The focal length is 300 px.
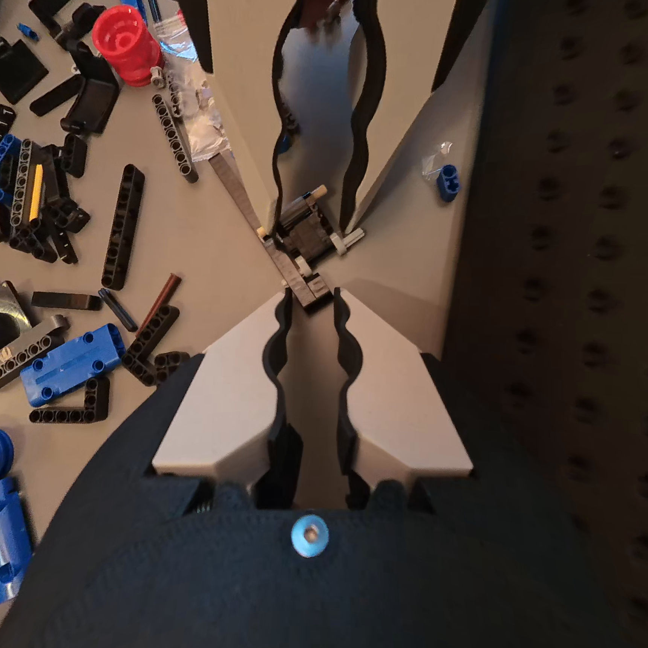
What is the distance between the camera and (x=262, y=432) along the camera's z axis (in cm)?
6.9

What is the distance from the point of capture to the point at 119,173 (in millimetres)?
176

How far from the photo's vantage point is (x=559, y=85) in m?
0.135

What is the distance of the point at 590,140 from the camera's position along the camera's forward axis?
13.1 centimetres

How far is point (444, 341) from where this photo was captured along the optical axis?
0.147 m

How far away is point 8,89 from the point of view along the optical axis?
0.187 metres

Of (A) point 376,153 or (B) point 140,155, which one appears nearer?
(A) point 376,153

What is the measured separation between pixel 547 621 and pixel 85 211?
238 mm

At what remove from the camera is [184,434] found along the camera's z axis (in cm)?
6.8

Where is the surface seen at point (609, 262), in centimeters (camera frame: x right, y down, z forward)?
(11.2, -2.4, 12.5)

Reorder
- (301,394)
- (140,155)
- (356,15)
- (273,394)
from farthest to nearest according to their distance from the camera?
(140,155) > (301,394) > (356,15) > (273,394)

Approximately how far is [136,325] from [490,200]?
0.186m

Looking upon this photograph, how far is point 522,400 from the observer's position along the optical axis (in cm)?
12.2

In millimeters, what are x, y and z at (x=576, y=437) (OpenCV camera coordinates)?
(95, 43, 119)

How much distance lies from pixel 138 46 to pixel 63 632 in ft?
0.783

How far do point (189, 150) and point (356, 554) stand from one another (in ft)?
0.669

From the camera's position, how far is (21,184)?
17.4cm

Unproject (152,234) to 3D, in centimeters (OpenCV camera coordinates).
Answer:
(-9.8, -5.1, 16.9)

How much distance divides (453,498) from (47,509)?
20.8 cm

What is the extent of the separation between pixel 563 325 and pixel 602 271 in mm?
27

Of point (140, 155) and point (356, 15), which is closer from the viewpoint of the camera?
point (356, 15)

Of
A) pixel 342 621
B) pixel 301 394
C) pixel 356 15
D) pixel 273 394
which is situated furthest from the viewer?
pixel 301 394
